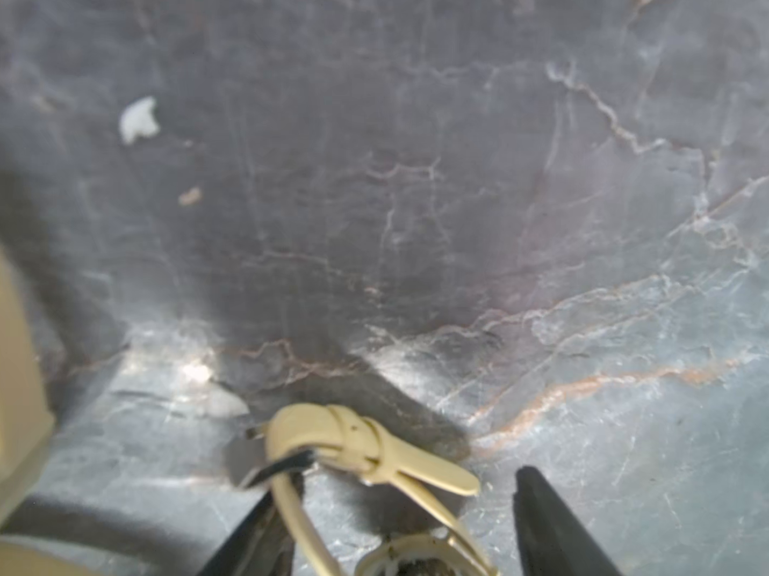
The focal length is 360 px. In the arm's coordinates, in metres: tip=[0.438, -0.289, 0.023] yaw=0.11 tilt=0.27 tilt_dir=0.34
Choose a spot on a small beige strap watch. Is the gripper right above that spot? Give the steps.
Small beige strap watch: at (349, 433)
Where the gripper would land: (405, 491)
Gap right in the image ~ -0.014 m
Gap up in the image ~ 0.025 m
Image right, in the arm's axes = (cos(yaw), sin(yaw)) = (cos(0.11), sin(0.11)) = (0.994, 0.110)
Image up, in the arm's axes = (-sin(yaw), cos(yaw)) = (-0.110, 0.994)
Move = gap right * image right + gap up * image up = -0.014 * (0.994, 0.110) + 0.025 * (-0.110, 0.994) = (-0.017, 0.023) m
New position = tip + move = (0.438, -0.289) + (-0.017, 0.023) = (0.421, -0.266) m
Length of the move = sqrt((-0.017)**2 + 0.023**2) = 0.029 m
Lined up (within 0.02 m)? 0.029 >= 0.02, so no
